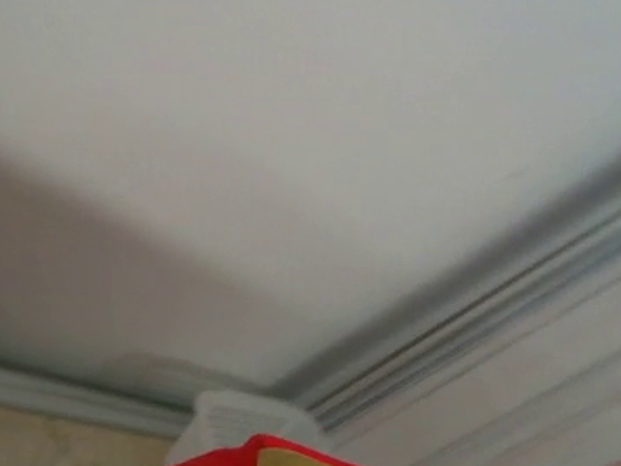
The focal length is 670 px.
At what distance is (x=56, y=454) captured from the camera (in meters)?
0.68

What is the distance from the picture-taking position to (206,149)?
0.63 metres

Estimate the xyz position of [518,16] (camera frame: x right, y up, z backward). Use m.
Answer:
(0.190, 0.199, -0.639)

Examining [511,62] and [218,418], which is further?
[218,418]

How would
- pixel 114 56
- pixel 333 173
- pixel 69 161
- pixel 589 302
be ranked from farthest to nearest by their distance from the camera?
pixel 589 302 → pixel 333 173 → pixel 69 161 → pixel 114 56

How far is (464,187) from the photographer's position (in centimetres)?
81.7

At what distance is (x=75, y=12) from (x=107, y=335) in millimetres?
429

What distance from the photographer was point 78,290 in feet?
2.34

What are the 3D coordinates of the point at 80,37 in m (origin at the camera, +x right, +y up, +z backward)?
(-0.176, 0.149, -0.498)

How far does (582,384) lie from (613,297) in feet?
0.36

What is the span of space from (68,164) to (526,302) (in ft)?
1.97

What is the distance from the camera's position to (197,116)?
1.953ft

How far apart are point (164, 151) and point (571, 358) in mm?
553

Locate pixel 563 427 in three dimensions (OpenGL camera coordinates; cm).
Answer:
(29.6, -22.9, -82.2)

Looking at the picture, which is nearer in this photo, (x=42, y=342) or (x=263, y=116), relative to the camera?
(x=263, y=116)

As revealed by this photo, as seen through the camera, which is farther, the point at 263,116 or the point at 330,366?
the point at 330,366

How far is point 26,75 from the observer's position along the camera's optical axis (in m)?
0.51

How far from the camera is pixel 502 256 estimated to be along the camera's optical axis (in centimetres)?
93.1

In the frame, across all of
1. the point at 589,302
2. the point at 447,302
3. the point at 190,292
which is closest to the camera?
the point at 190,292

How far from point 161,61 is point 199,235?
0.23 m

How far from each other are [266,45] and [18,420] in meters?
0.45

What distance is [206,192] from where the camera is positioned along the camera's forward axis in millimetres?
669

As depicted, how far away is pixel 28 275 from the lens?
0.67 metres
